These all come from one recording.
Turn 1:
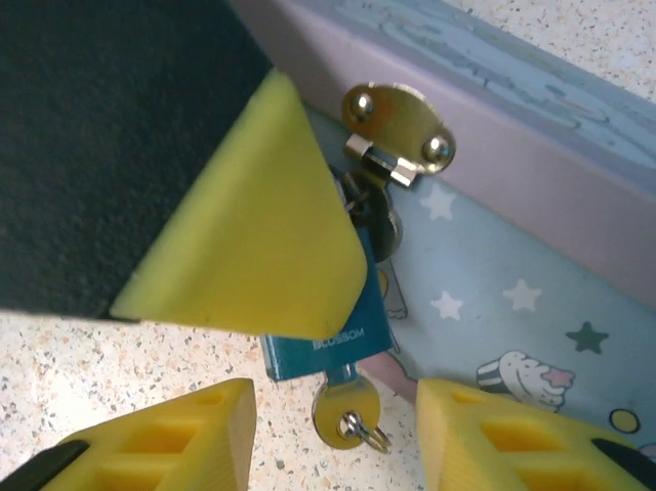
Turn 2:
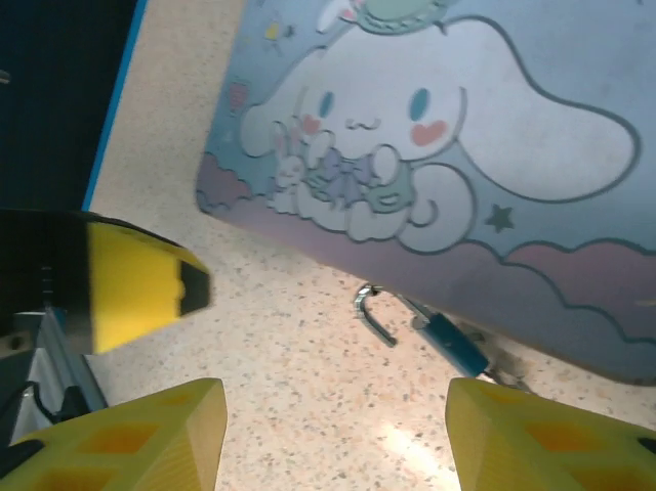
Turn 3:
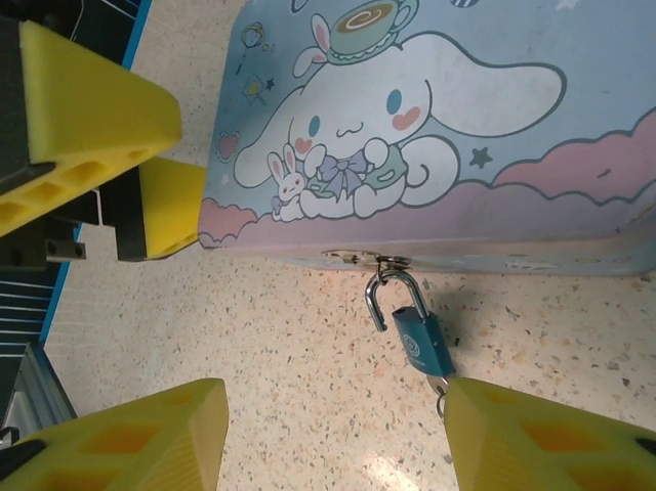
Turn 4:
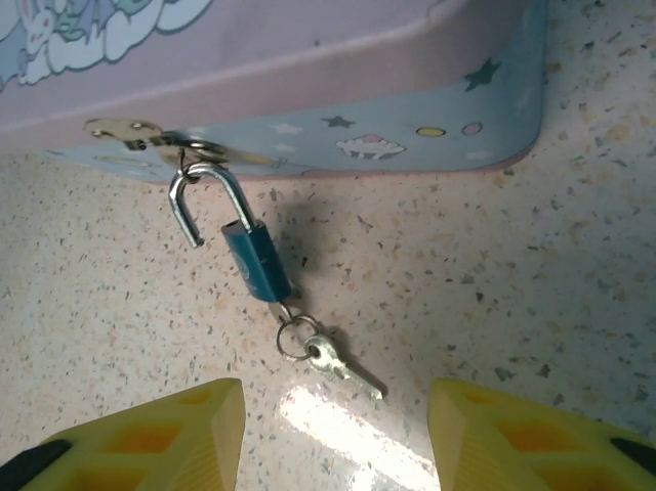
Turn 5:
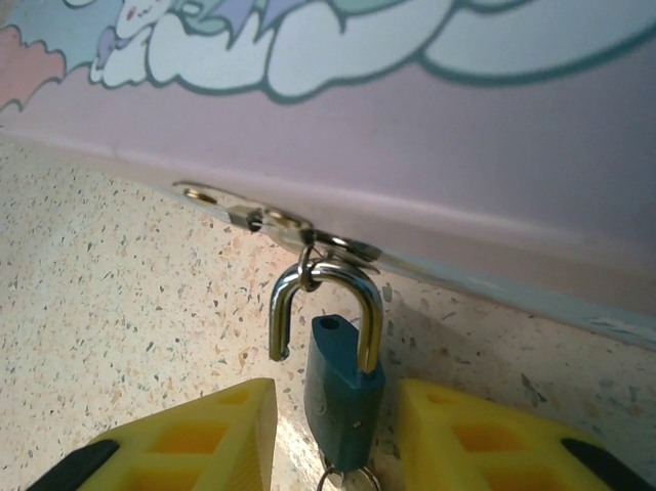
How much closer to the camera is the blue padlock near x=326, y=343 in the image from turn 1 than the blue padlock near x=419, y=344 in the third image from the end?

89 millimetres

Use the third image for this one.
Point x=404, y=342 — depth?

167 millimetres

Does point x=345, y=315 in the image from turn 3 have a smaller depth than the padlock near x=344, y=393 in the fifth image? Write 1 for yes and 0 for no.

0

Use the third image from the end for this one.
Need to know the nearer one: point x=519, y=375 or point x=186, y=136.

Point x=519, y=375

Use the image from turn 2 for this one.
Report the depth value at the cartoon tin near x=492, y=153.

83 millimetres

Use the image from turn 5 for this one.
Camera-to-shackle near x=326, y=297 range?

117 millimetres

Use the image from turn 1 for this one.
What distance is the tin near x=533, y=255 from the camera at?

74 millimetres

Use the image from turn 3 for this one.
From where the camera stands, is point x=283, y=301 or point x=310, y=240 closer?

Point x=310, y=240

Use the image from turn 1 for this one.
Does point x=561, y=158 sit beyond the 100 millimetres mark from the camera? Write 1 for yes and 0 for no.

0

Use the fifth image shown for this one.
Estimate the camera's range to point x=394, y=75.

32 millimetres

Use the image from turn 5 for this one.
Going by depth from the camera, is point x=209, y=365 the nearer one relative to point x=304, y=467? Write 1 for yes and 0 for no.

0

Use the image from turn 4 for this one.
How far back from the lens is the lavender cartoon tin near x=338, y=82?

60 millimetres

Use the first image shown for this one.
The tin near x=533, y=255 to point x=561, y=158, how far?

20 millimetres

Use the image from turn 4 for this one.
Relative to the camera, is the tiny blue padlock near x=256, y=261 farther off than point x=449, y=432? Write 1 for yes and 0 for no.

1

